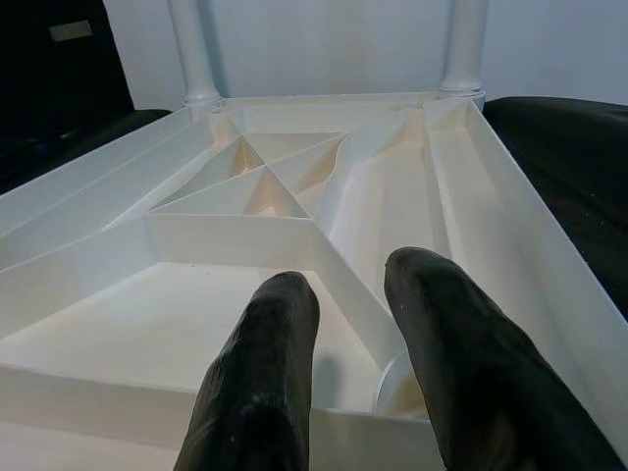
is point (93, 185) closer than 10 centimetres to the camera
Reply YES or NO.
NO
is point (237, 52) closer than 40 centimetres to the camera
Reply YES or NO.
NO
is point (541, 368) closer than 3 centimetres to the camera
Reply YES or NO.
NO
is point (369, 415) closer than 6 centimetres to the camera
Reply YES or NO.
NO
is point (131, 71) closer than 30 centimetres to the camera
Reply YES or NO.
NO
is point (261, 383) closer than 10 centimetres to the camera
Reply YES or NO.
YES
